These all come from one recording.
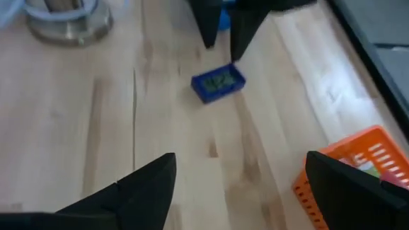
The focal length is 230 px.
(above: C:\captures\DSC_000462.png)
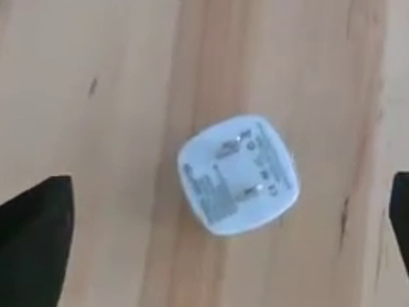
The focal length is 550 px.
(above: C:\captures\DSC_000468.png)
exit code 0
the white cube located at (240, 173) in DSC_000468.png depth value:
14.8 cm.
